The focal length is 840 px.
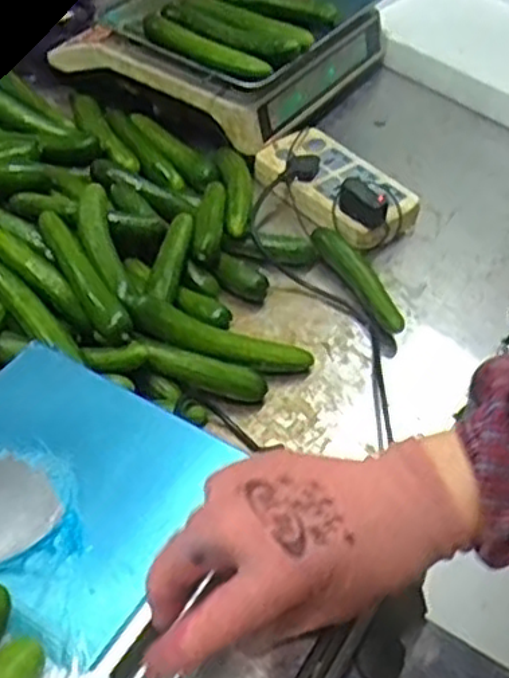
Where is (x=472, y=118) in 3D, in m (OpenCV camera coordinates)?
(0.269, -0.273, 1.021)

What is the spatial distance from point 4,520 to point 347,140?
0.731m

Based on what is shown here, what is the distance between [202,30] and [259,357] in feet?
1.386

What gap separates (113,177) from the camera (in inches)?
34.06

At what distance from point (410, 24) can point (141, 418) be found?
993 millimetres

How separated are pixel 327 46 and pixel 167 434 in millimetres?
642

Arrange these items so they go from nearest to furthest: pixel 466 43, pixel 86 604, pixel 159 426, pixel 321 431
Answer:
pixel 86 604 < pixel 159 426 < pixel 321 431 < pixel 466 43

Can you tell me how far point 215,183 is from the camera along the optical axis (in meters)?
0.905

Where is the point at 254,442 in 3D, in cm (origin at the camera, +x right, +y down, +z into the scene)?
(0.0, 8.8, 71.3)

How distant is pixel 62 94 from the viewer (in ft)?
3.507

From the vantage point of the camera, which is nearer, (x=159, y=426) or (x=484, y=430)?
(x=484, y=430)

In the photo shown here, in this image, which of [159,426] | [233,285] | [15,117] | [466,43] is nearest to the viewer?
[159,426]

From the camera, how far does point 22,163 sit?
0.827 metres

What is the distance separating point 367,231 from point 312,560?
0.538 m

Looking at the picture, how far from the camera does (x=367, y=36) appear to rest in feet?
3.470

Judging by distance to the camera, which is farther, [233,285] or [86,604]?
[233,285]

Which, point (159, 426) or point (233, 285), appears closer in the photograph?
point (159, 426)

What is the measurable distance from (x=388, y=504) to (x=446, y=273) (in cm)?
50.2

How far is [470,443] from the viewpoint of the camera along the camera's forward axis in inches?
15.33

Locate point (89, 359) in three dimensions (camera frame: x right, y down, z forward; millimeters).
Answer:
(-136, 17, 697)

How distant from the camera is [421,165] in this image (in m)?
0.991

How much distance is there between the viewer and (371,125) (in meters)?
1.057

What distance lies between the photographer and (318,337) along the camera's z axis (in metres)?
0.796
